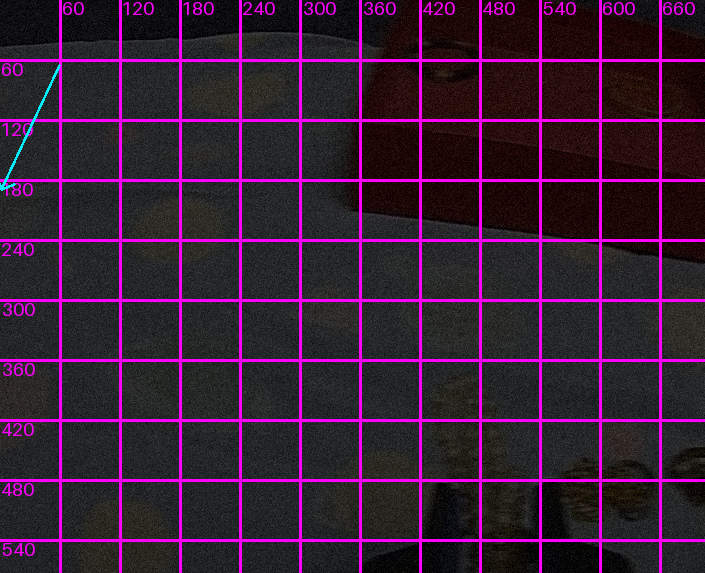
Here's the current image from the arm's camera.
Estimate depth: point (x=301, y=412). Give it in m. 0.218 meters
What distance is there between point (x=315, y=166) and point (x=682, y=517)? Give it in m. 0.244 meters
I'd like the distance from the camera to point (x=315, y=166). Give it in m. 0.328 meters
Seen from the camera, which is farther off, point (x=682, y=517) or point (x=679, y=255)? point (x=679, y=255)
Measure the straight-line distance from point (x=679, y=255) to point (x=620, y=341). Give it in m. 0.076 meters
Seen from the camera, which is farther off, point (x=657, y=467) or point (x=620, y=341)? point (x=620, y=341)
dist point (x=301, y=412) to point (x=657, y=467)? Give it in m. 0.133 meters
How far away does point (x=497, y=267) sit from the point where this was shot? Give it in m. 0.277 meters
